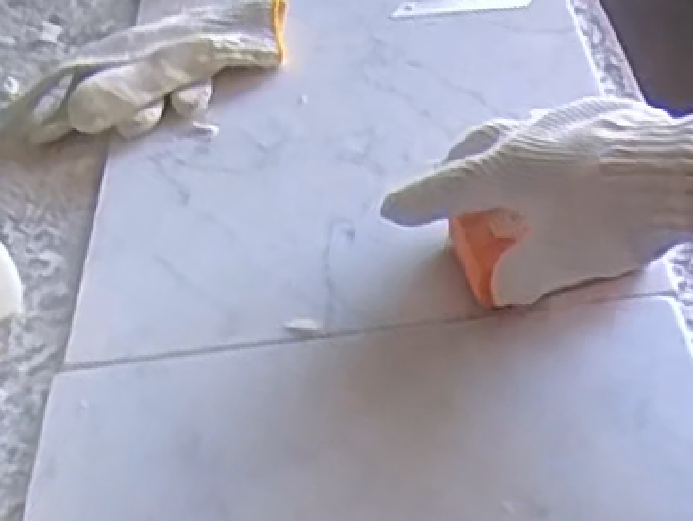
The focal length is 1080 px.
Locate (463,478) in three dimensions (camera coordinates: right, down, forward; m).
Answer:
(0.051, 0.092, 0.470)

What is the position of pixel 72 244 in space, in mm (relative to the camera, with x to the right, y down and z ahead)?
(-146, -10, 613)

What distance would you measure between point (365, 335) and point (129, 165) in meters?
0.187

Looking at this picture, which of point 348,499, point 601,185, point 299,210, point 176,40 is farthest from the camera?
point 176,40

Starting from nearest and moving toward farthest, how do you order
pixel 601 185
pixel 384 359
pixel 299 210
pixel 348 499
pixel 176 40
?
pixel 601 185, pixel 348 499, pixel 384 359, pixel 299 210, pixel 176 40

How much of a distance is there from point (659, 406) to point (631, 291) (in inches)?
2.75

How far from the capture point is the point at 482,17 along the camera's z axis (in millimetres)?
717

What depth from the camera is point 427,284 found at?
1.816ft

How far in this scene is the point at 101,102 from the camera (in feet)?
2.120

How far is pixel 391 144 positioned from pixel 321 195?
5.4 centimetres

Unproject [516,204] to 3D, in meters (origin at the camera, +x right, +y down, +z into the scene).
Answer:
(0.076, -0.025, 0.482)

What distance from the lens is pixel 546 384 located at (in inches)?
19.65

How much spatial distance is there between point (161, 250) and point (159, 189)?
0.138 feet

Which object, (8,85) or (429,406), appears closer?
(429,406)

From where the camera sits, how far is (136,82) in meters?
0.657

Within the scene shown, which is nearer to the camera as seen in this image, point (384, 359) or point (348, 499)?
point (348, 499)

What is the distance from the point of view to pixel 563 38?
2.294 feet

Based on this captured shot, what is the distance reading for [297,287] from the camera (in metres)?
0.565

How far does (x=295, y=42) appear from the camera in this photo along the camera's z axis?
71.1 cm

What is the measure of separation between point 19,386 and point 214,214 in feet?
0.426

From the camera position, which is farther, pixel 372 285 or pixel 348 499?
pixel 372 285

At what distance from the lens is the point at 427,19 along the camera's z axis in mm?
715

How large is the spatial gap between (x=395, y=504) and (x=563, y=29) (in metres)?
0.374
